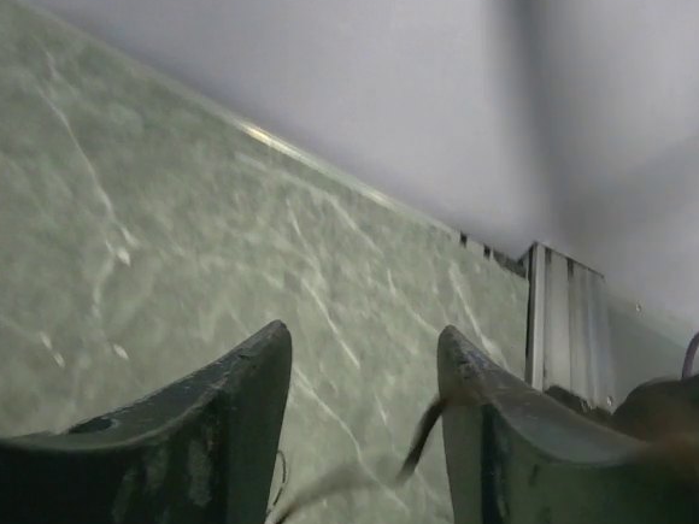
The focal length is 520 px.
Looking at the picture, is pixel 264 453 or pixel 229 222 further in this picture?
pixel 229 222

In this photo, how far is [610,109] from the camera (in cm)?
45.8

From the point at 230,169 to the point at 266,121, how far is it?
12.7 centimetres

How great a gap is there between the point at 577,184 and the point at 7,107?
1.647ft

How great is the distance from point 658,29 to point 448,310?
287 mm

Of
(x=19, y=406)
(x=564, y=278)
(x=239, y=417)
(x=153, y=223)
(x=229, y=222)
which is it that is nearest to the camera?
(x=239, y=417)

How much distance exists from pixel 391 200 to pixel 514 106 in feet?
0.48

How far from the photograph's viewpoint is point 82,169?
400mm

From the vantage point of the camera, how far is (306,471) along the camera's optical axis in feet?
1.02

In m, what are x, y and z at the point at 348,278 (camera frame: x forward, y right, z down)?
(0.428, 0.000, 0.014)

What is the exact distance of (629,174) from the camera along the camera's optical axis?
1.610 feet

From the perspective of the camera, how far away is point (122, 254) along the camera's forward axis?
1.194 ft

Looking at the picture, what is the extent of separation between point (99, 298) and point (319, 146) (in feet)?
0.98

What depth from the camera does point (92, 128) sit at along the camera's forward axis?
431 mm

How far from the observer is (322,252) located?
1.433 feet

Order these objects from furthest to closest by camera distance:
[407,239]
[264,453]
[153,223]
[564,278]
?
[564,278] → [407,239] → [153,223] → [264,453]

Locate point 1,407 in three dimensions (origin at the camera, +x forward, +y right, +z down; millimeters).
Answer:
(276, -179, 75)

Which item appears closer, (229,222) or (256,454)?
(256,454)

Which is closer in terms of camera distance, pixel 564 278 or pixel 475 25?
pixel 475 25

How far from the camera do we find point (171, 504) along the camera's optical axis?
0.07 metres

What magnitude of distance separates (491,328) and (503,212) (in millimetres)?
158

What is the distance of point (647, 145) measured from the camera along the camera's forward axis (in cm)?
46.8

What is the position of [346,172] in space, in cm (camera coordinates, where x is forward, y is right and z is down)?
(53.2, -0.2, -9.0)
